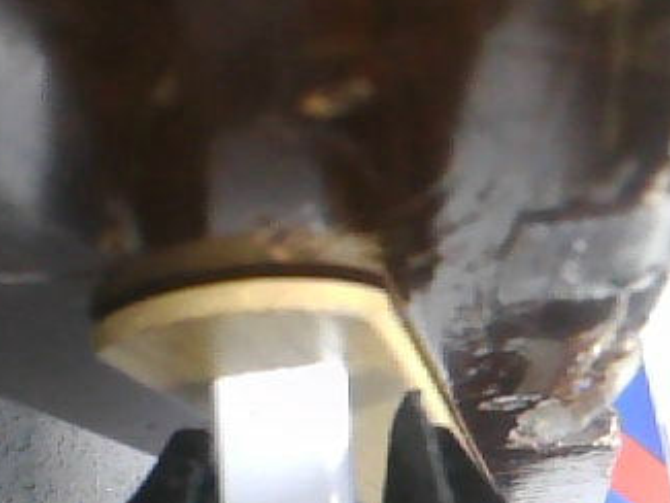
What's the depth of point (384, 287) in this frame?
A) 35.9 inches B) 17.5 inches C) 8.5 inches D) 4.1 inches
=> D) 4.1 inches
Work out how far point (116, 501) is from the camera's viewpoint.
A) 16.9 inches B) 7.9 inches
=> A) 16.9 inches
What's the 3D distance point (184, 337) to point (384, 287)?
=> 0.8 inches
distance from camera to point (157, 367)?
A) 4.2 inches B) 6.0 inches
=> A) 4.2 inches
